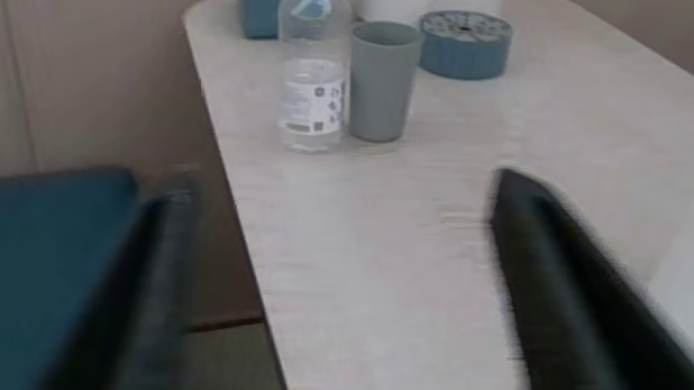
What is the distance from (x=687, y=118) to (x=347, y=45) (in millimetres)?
443

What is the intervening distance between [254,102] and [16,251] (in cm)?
49.1

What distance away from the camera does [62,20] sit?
46.51 inches

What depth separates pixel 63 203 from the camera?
1210 mm

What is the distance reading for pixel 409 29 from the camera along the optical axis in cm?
79.8

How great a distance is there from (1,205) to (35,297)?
27.5 cm

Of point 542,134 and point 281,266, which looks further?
point 542,134

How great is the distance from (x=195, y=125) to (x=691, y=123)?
83.0 cm

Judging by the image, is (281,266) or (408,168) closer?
(281,266)

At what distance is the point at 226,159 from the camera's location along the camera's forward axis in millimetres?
767

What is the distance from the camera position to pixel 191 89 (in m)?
1.326

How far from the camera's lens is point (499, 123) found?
34.62 inches

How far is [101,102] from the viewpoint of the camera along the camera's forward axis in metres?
1.286

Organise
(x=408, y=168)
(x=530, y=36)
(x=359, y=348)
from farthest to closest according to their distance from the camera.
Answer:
1. (x=530, y=36)
2. (x=408, y=168)
3. (x=359, y=348)

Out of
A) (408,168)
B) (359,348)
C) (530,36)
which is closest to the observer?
(359,348)

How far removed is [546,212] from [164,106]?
1271mm

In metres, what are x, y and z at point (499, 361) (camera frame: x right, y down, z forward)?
(0.110, 0.122, 0.547)

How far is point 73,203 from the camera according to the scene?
121.3 cm

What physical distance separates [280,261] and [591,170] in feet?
1.206

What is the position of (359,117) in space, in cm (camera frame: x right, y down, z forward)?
(1.1, -8.5, 81.0)

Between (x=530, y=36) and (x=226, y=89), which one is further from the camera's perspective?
(x=530, y=36)

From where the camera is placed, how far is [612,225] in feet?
2.346

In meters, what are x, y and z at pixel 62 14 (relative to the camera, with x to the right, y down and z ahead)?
(-0.471, -0.300, 1.174)
